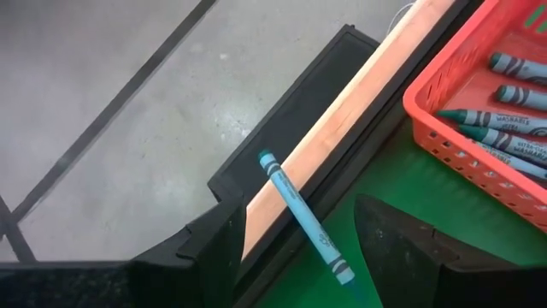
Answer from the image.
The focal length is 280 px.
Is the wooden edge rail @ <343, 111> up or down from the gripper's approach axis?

up

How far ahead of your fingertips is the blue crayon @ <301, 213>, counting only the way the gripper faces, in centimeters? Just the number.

3.1

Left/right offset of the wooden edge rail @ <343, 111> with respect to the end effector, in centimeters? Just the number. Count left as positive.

-3.4

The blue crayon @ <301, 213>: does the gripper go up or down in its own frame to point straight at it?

down

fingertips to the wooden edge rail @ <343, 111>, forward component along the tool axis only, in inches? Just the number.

3.3

